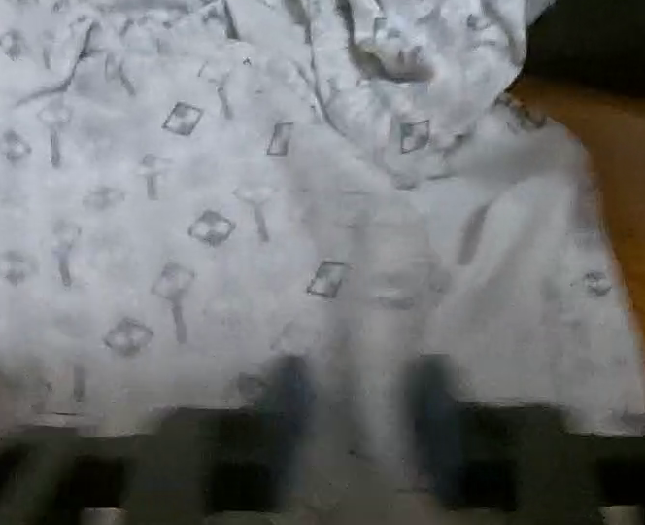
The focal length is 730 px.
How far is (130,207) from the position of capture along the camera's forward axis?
190 millimetres

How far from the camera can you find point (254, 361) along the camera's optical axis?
0.553 feet

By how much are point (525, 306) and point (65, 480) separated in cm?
12.5

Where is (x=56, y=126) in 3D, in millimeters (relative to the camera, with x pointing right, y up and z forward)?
(-79, 38, 200)

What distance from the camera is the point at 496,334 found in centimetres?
16.9

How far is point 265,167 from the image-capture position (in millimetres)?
194

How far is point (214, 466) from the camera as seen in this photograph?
3.48 inches

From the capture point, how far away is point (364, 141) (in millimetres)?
203

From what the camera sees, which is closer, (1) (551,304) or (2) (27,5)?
(1) (551,304)

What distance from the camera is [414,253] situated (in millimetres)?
180

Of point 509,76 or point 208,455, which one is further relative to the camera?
point 509,76

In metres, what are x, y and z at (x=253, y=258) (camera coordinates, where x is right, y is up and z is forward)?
(-0.017, 0.001, 0.182)

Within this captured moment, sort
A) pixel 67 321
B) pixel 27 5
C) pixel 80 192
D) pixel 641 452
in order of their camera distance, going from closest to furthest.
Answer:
pixel 641 452 → pixel 67 321 → pixel 80 192 → pixel 27 5

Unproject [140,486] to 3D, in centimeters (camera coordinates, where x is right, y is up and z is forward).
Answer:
(-2.2, -2.7, 8.1)

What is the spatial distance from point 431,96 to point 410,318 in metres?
0.07

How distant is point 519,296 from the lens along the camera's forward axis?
17.8 centimetres

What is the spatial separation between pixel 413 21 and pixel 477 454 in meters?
0.17

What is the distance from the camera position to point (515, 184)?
20.2 centimetres

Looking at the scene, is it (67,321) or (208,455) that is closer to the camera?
(208,455)

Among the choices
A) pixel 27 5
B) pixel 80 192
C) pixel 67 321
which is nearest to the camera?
pixel 67 321

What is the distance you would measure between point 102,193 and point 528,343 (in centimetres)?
11.9

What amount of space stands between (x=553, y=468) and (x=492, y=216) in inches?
4.62
